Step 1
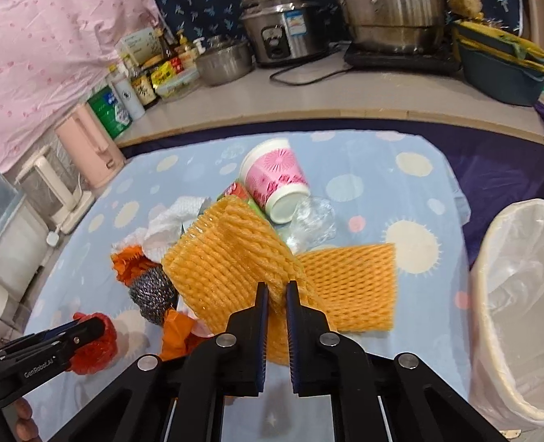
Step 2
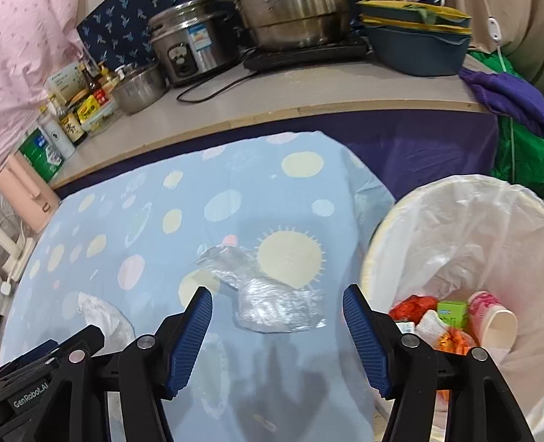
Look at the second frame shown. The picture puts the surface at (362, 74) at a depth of 40 cm.
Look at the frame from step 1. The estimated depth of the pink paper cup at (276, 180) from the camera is 27 cm.
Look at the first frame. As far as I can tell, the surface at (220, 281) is 13 cm from the camera.
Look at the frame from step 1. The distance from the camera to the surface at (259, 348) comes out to 7 cm.
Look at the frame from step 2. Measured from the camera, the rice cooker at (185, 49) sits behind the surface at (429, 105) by 24 cm.
